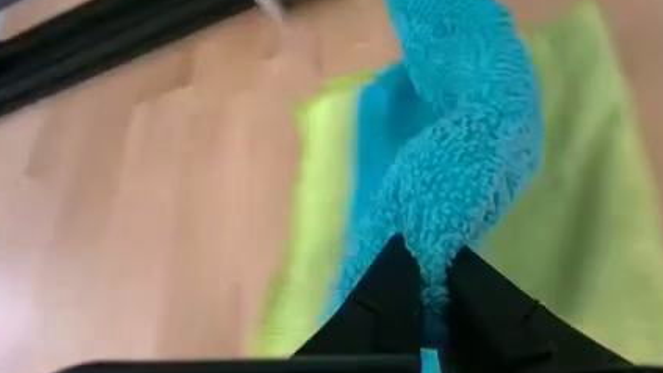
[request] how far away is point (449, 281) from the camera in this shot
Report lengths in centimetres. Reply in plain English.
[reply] The depth of point (449, 281) is 8.3 cm.
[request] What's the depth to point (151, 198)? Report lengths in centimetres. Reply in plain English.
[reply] Seen from the camera, point (151, 198) lies at a depth of 31.0 cm.
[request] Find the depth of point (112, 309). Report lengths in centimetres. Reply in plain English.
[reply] The camera sees point (112, 309) at a depth of 28.0 cm.
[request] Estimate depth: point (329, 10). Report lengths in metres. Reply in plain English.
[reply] Seen from the camera, point (329, 10) lies at a depth of 0.321 m.
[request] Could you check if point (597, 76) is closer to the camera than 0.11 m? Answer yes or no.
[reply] No.
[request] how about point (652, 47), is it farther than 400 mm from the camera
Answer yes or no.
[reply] No.
